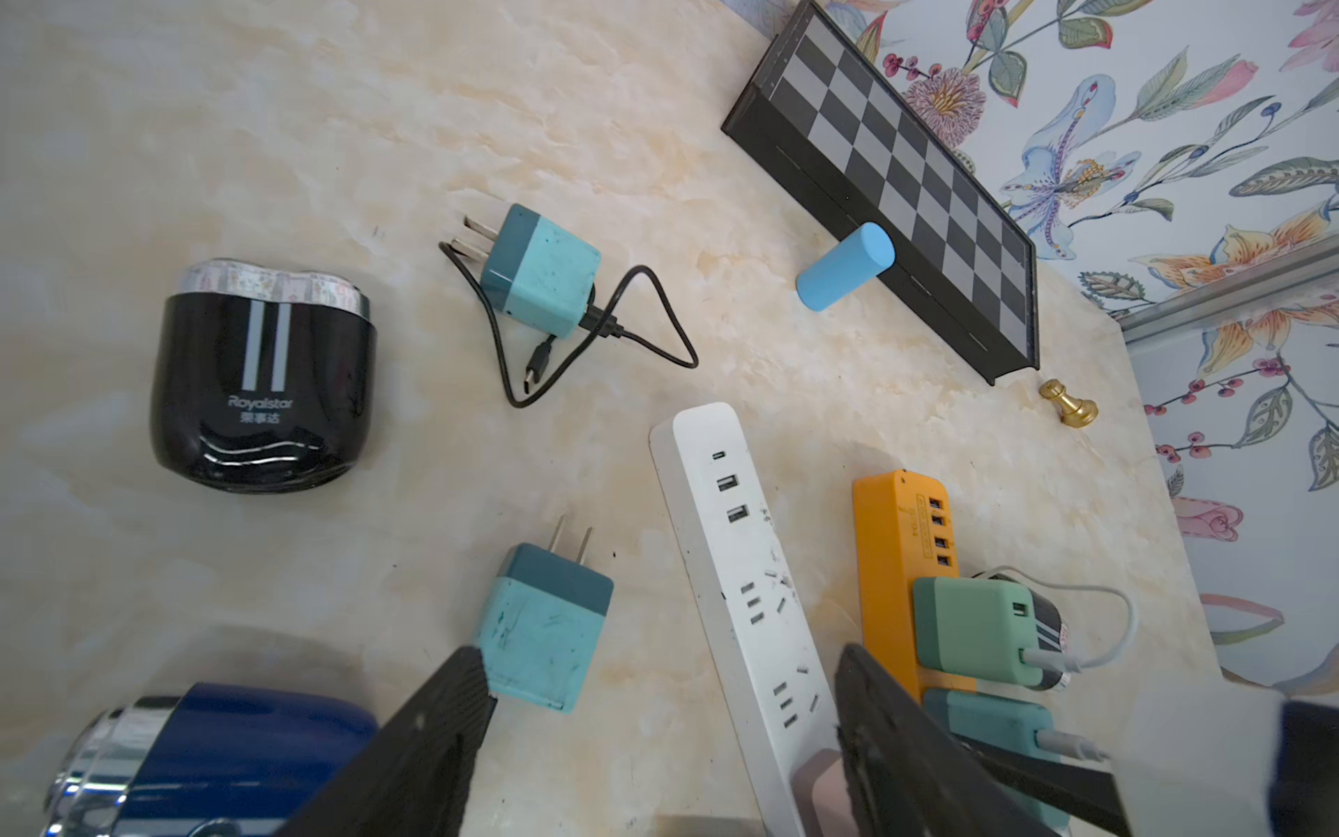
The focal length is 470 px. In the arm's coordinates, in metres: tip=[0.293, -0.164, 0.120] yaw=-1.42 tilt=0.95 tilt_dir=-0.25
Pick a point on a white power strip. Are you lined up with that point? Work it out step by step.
White power strip: pixel (733, 550)
Spot straight below the gripper: (548, 647)
Offset right in the image ≈ 0.082 m
Offset up in the image ≈ 0.034 m
Image right, in the arm's axes = (cos(yaw), sin(yaw)) = (cos(-1.42), sin(-1.42)) = (0.150, -0.989)
Image up, in the arm's axes = (-sin(yaw), cos(yaw)) = (0.989, 0.150)
Move = offset right * image right + offset up * image up = 0.082 * (0.150, -0.989) + 0.034 * (0.989, 0.150) = (0.046, -0.076) m
New position = tip + move = (0.293, -0.164) + (0.046, -0.076) = (0.339, -0.240) m
Length of the move = sqrt(0.046^2 + (-0.076)^2) = 0.089 m
Lined up (within 0.02 m)? 0.089 >= 0.02, so no
